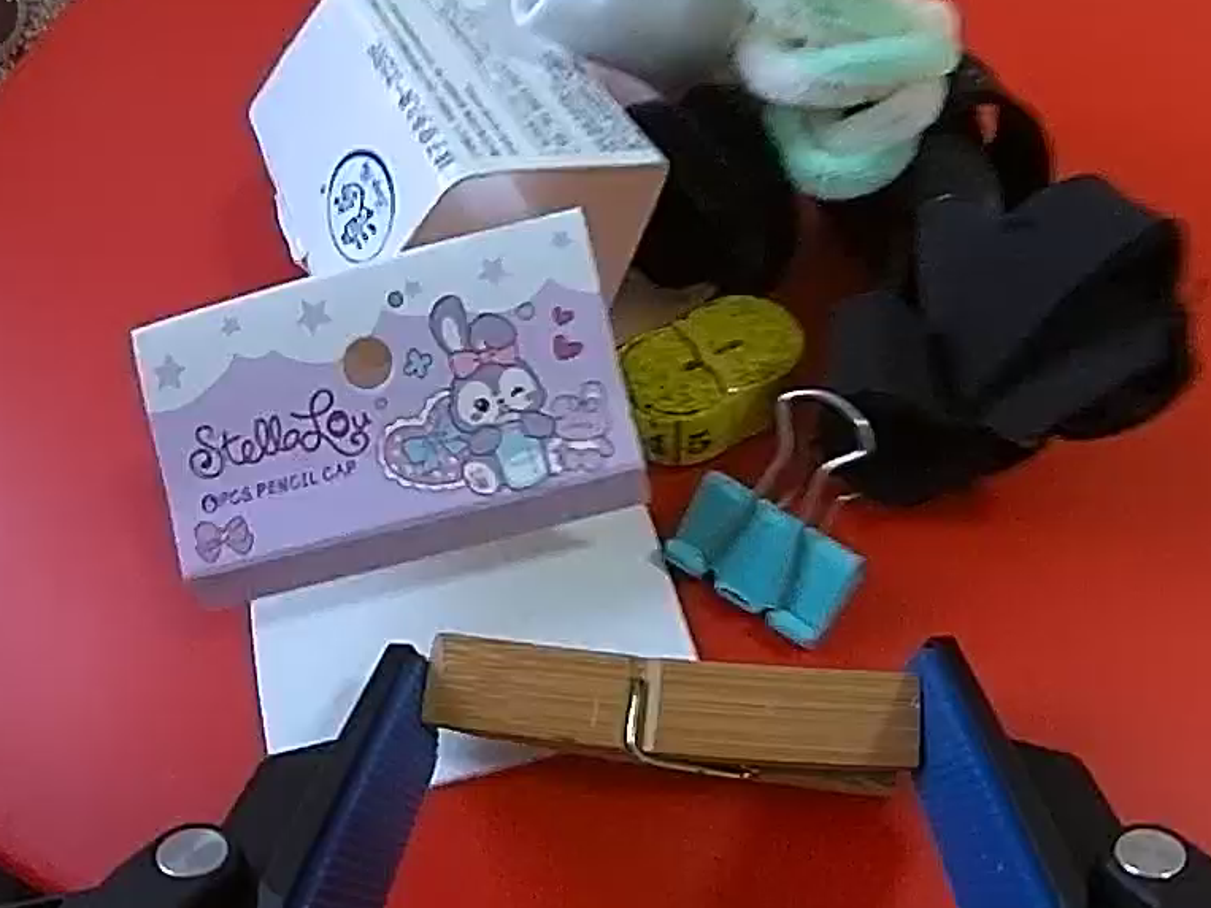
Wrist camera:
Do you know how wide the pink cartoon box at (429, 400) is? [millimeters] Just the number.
38
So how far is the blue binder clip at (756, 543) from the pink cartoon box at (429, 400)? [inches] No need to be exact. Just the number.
2
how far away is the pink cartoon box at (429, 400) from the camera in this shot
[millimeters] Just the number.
123
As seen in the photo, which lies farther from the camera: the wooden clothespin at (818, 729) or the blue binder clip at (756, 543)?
blue binder clip
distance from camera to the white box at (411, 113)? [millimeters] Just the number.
129
